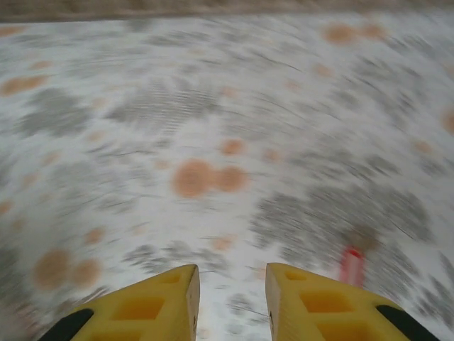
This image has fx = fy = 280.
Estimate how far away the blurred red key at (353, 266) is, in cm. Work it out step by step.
Actual size ≈ 1.9 cm
Endpoints: (340, 264), (363, 268)
Size in pixels = √((363 − 340)² + (268 − 264)²) = 23 px
Depth = focal length × actual size / size in pixels = 280 × 1.9 / 23 = 23.1 cm
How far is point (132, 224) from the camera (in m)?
0.29
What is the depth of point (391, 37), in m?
0.34
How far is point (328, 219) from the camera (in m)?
0.26
